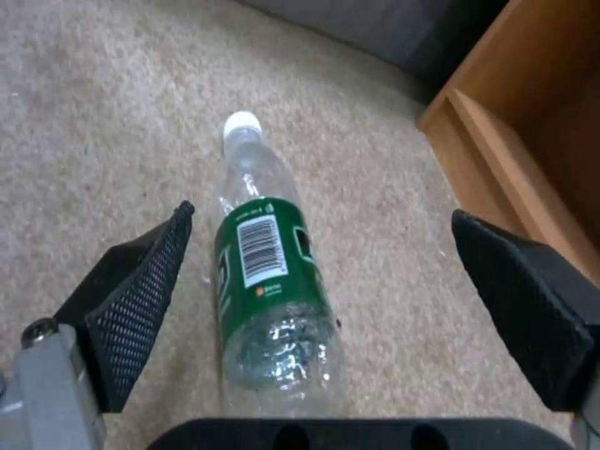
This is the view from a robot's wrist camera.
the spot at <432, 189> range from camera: 41 cm
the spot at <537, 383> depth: 8 cm
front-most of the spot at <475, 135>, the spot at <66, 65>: the spot at <66, 65>
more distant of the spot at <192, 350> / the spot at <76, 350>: the spot at <192, 350>
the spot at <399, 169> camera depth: 39 cm
